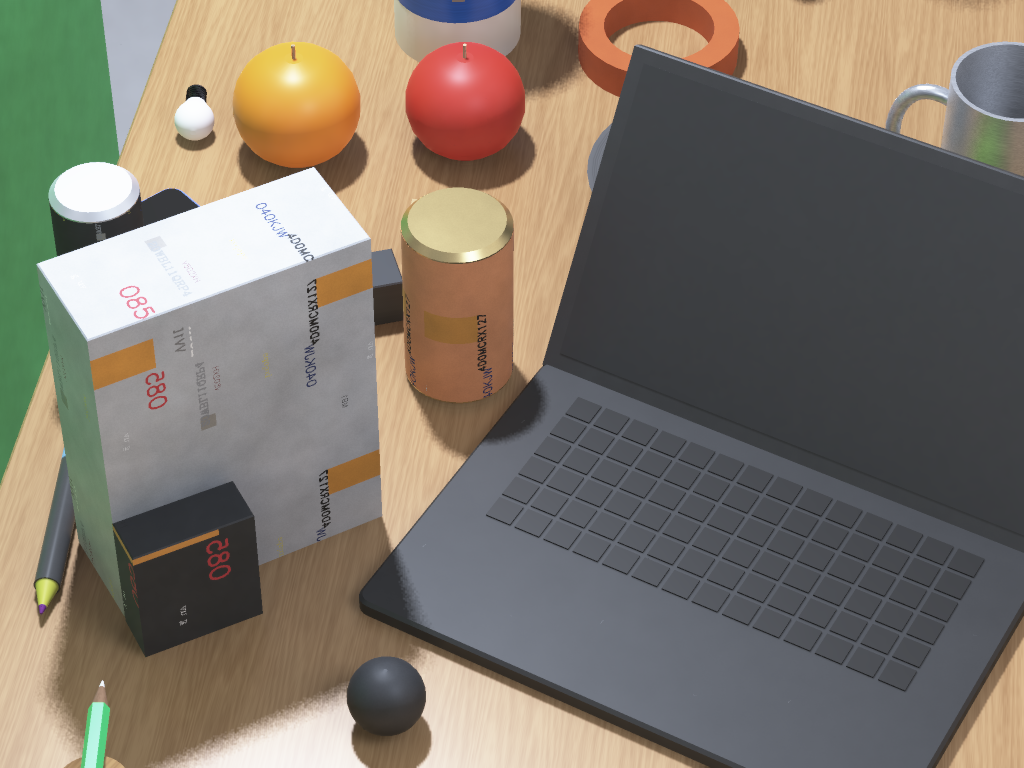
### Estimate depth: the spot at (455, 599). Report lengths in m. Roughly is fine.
1.6

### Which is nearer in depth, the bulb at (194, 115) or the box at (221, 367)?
box

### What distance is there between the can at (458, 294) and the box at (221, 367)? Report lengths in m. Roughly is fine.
0.2

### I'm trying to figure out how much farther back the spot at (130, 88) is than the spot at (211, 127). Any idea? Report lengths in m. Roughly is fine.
1.5

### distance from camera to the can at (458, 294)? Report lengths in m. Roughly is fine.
1.6

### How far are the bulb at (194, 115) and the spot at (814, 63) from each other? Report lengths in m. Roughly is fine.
0.4

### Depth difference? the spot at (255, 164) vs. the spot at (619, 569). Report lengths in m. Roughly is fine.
0.3

